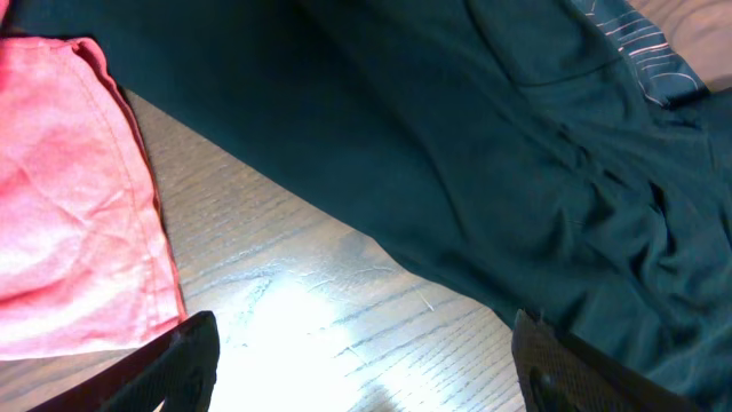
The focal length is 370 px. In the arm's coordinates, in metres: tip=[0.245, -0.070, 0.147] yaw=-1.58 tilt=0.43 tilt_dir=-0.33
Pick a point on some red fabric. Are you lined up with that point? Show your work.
Red fabric: pixel (89, 295)
Going straight down, the gripper lands at: (329, 250)
Gap right in the image ≈ -0.154 m
Gap up in the image ≈ -0.027 m
Image right, in the arm's axes = (cos(yaw), sin(yaw)) = (cos(-1.58), sin(-1.58)) = (-0.009, -1.000)
Image up, in the arm's axes = (-sin(yaw), cos(yaw)) = (1.000, -0.009)
Move = gap right × image right + gap up × image up = -0.154 × (-0.009, -1.000) + (-0.027) × (1.000, -0.009) = (-0.026, 0.154) m
Goal = tip + move = (0.245, -0.070) + (-0.026, 0.154) = (0.219, 0.084) m
Distance to move = √((-0.026)² + 0.154²) = 0.156 m
Lined up (within 0.02 m)? 0.156 ≥ 0.02, so no
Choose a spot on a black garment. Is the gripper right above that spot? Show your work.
Black garment: pixel (451, 118)
Going straight down, the gripper lands at: (329, 250)
Gap right in the image ≈ 0.084 m
Gap up in the image ≈ 0.092 m
Image right, in the arm's axes = (cos(yaw), sin(yaw)) = (cos(-1.58), sin(-1.58)) = (-0.009, -1.000)
Image up, in the arm's axes = (-sin(yaw), cos(yaw)) = (1.000, -0.009)
Move = gap right × image right + gap up × image up = 0.084 × (-0.009, -1.000) + 0.092 × (1.000, -0.009) = (0.091, -0.085) m
Goal = tip + move = (0.245, -0.070) + (0.091, -0.085) = (0.336, -0.155) m
Distance to move = √(0.091² + (-0.085)²) = 0.125 m
Lined up (within 0.02 m)? 0.125 ≥ 0.02, so no
